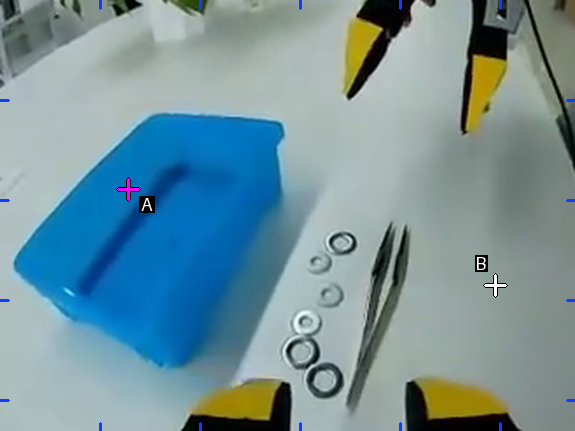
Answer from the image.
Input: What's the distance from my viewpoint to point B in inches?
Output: 7.6
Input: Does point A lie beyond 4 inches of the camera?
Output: Yes.
